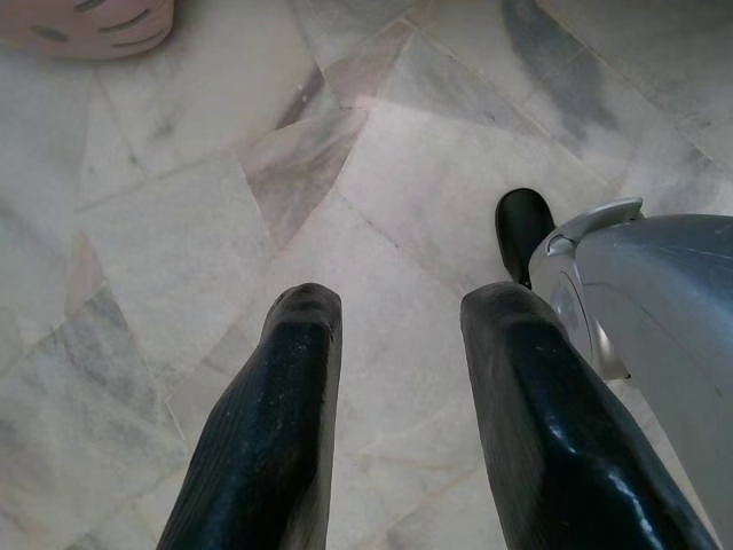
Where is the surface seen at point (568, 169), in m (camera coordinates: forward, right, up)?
(0.590, 0.254, 0.135)

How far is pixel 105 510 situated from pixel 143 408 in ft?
0.702

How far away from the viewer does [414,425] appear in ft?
2.140

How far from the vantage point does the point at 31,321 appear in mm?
761

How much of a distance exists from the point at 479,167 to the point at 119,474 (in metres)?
0.752

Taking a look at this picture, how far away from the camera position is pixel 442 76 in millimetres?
604

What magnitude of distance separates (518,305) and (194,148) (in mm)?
684

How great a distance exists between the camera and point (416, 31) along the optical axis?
1.982ft

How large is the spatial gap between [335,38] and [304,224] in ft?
0.840

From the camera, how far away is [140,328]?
0.719 meters

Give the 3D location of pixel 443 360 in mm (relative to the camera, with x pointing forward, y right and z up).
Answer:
(643, 102, -120)

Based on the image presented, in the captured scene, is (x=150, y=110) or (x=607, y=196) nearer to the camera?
(x=607, y=196)

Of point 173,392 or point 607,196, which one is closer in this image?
point 607,196

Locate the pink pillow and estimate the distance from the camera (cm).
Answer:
[86,23], 57.3 cm

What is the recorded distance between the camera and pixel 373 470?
67.0 centimetres

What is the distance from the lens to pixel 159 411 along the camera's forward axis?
0.729m

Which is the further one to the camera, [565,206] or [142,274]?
[142,274]

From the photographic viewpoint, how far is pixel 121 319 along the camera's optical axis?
2.374 feet
